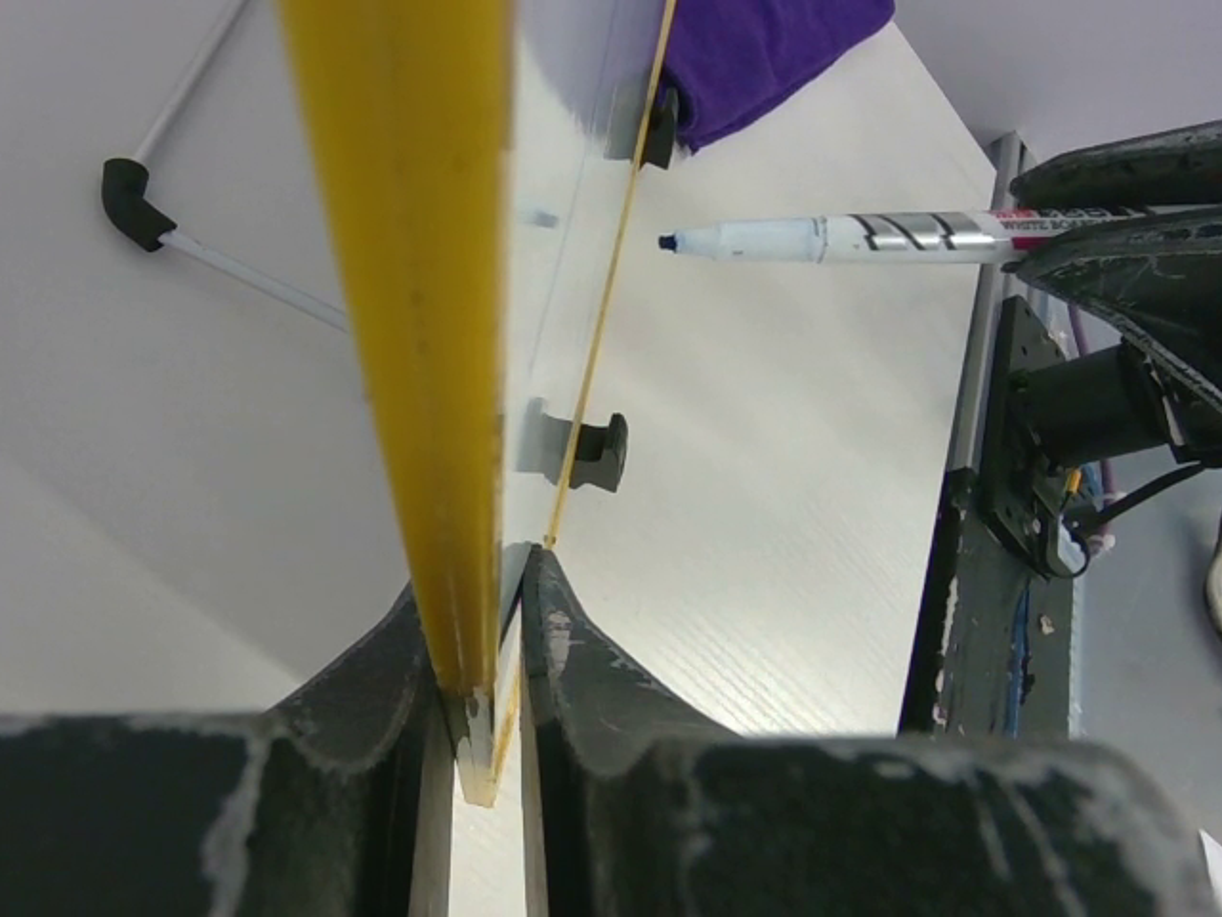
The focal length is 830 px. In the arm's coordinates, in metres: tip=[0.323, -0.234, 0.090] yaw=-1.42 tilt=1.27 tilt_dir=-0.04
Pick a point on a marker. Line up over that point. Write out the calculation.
Marker: at (986, 237)
Where the gripper would land: (314, 623)
Gap right in the picture ≈ 0.075 m
Gap up in the picture ≈ 0.059 m
Picture right, in the arm's axes = (cos(yaw), sin(yaw)) = (cos(-1.42), sin(-1.42)) = (0.150, -0.989)
Picture up, in the arm's axes = (-sin(yaw), cos(yaw)) = (0.989, 0.150)
Move = gap right × picture right + gap up × picture up = 0.075 × (0.150, -0.989) + 0.059 × (0.989, 0.150) = (0.070, -0.065) m
Goal = tip + move = (0.323, -0.234) + (0.070, -0.065) = (0.393, -0.299) m
Length of the move = √(0.070² + (-0.065)²) = 0.096 m
Lined up already (within 0.02 m)? 0.096 ≥ 0.02, so no
